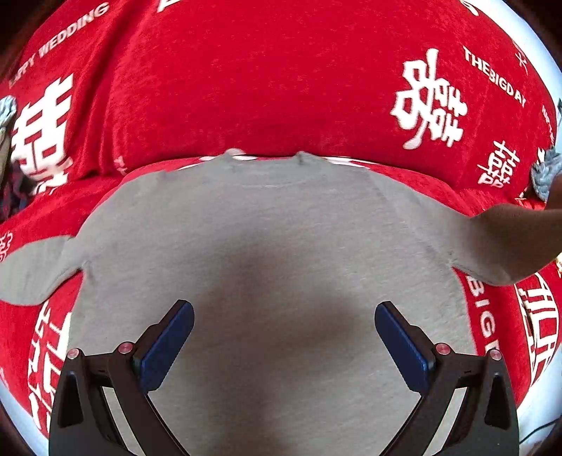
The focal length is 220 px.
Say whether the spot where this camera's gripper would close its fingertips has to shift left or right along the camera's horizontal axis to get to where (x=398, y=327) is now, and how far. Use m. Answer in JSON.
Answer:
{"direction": "right", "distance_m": 0.051}

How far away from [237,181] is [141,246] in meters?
0.151

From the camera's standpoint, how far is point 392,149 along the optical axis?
329 millimetres

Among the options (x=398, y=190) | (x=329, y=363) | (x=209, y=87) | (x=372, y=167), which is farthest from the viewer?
(x=372, y=167)

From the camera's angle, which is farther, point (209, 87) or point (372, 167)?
point (372, 167)

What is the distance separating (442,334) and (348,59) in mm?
364

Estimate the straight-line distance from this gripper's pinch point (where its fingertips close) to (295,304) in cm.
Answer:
4.6

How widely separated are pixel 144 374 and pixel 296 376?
11.2cm

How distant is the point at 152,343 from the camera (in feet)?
0.219

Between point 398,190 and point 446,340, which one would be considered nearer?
point 446,340

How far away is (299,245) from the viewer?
21.2 centimetres

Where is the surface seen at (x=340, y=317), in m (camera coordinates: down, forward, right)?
(0.064, 0.165, 0.047)

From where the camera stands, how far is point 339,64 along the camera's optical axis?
0.752 feet

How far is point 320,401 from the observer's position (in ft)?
0.402

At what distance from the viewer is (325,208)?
25.0 centimetres

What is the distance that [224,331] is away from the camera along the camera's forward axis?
0.153 m

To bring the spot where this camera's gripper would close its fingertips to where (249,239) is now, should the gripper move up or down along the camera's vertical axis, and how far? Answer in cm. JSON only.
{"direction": "up", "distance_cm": 3.4}

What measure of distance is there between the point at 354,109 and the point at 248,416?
1.256ft

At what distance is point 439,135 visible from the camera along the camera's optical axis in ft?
0.952

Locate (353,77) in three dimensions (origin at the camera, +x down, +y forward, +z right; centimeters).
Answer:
(-23.8, 24.1, 10.4)

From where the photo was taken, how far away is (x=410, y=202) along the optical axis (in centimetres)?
27.3

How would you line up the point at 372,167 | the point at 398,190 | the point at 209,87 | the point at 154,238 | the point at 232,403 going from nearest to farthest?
the point at 232,403
the point at 154,238
the point at 209,87
the point at 398,190
the point at 372,167

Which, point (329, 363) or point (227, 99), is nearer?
point (329, 363)

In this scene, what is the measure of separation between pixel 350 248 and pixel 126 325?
8.92 inches

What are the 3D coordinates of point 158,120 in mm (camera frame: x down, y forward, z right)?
(-192, 268, -201)

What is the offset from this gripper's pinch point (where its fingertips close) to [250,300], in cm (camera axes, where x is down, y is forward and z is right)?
(1.5, 4.1, -2.7)

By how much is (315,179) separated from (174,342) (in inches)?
10.39
